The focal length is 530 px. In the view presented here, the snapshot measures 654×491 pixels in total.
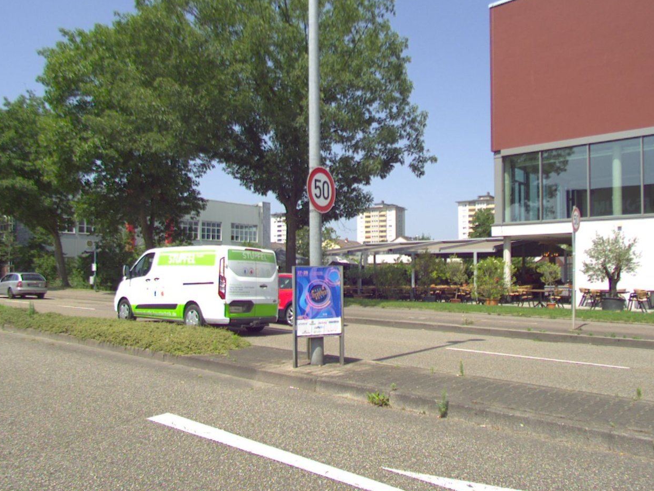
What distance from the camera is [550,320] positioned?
1534 cm

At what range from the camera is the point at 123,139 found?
71.7ft

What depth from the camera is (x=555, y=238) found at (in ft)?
87.7

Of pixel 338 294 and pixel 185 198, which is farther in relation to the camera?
pixel 185 198

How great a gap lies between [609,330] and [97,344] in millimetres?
11656

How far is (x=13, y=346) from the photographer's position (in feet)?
32.5

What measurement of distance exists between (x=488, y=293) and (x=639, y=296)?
19.9 ft

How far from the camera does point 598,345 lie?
1196 centimetres

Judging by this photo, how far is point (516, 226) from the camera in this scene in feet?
81.6

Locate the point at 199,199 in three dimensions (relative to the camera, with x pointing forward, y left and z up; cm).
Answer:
(3431, 828, 287)

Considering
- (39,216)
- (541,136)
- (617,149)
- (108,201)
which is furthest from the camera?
(39,216)

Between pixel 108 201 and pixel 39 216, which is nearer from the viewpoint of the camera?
pixel 108 201

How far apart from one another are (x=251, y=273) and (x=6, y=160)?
33.2m

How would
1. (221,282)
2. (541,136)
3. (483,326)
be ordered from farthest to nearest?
1. (541,136)
2. (483,326)
3. (221,282)

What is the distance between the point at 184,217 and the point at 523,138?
18315 mm

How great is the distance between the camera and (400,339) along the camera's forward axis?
1219 cm

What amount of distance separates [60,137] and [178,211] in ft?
28.3

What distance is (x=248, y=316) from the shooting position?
1030cm

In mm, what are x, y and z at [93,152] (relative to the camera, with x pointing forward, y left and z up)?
(25256, 11166, 4330)

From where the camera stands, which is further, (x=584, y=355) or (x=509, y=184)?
(x=509, y=184)

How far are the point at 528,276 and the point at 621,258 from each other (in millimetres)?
13142

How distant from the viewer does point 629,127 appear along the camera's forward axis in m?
22.0

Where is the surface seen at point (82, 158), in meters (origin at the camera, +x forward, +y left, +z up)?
(25.87, 11.97, 4.13)
